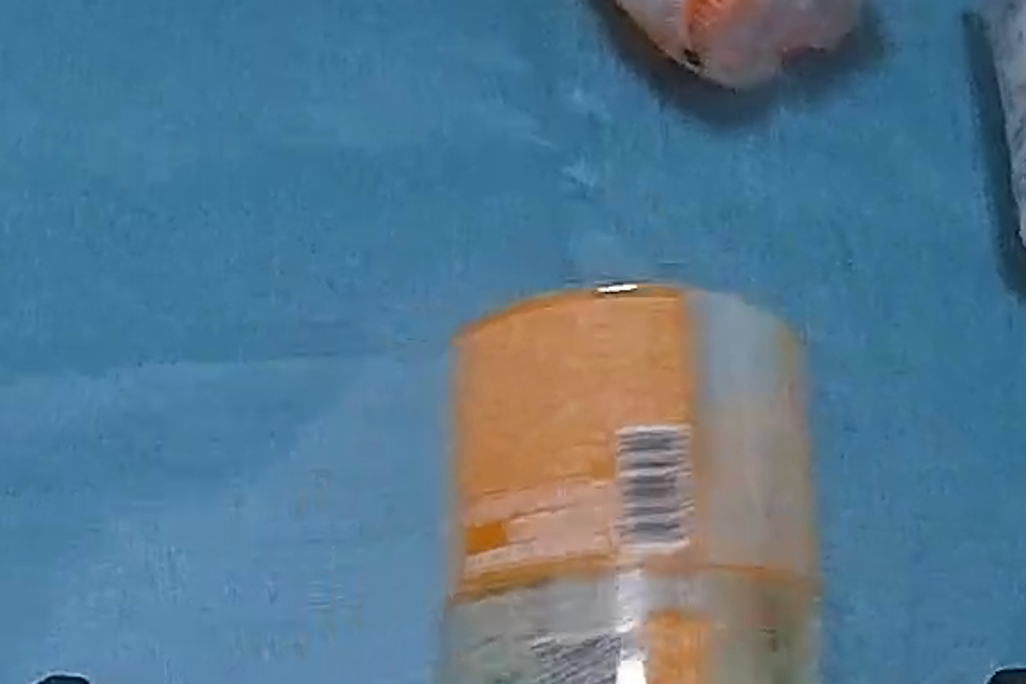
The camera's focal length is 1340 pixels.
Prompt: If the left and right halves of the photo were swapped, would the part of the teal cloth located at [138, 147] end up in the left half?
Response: no

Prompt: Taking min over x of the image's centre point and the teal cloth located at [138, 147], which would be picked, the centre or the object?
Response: the object

